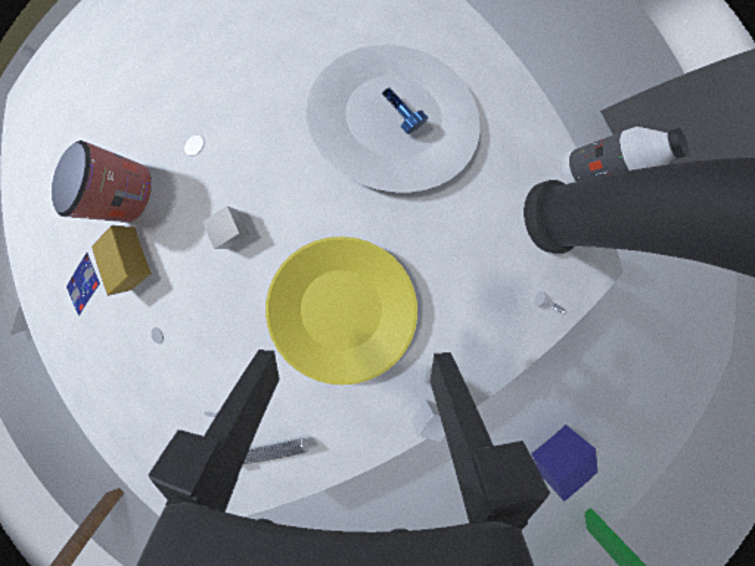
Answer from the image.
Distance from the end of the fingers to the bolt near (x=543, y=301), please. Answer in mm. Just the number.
246
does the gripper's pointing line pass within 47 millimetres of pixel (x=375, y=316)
yep
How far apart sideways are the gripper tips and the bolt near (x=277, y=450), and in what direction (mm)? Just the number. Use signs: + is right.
-99
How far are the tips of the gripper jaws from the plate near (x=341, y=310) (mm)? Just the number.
124
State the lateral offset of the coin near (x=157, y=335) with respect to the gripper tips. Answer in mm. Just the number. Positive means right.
-246
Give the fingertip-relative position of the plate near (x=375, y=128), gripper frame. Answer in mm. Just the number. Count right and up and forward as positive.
[15, 167, 160]
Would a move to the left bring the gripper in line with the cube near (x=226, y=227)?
yep
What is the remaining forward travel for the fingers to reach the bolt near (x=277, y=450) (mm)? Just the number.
65
